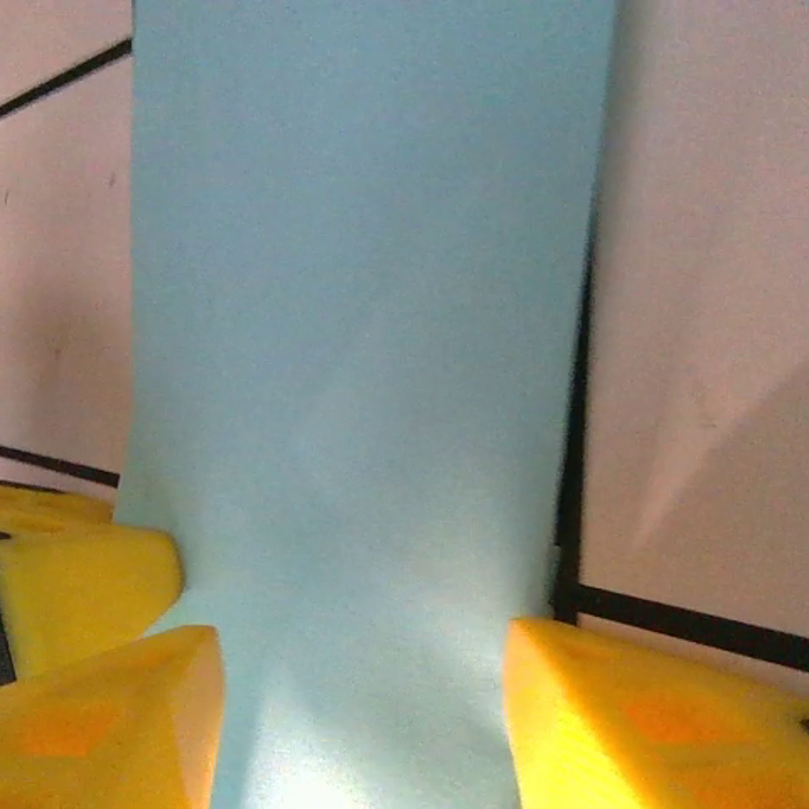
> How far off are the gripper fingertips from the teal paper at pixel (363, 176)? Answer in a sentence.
From the fingertips, the distance to the teal paper at pixel (363, 176) comes to 74 millimeters.
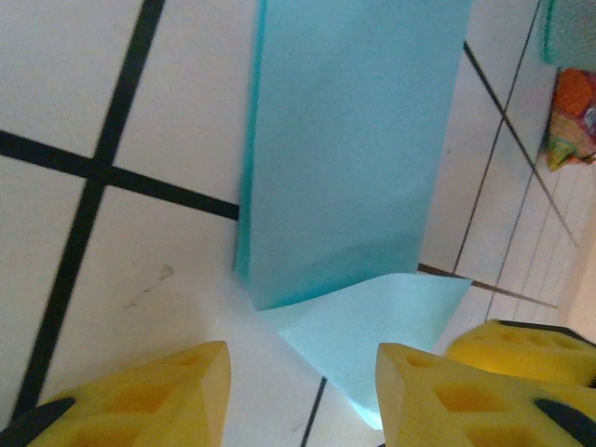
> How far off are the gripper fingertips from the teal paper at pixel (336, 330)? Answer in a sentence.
From the fingertips, the distance to the teal paper at pixel (336, 330) comes to 43 millimeters.
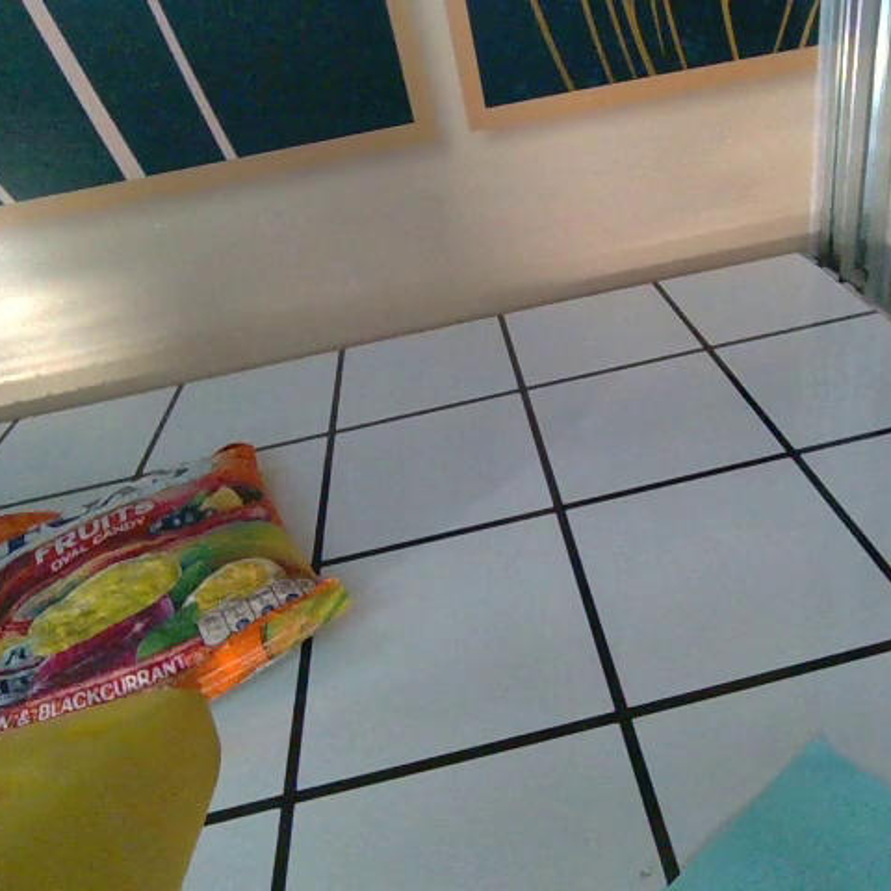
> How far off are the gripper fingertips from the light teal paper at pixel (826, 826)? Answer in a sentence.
From the fingertips, the distance to the light teal paper at pixel (826, 826) comes to 127 millimeters.
